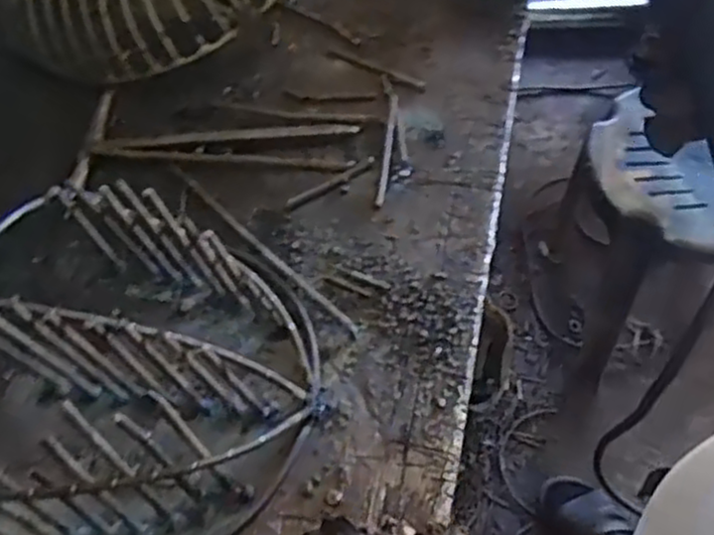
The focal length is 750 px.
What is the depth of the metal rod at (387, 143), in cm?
57.4
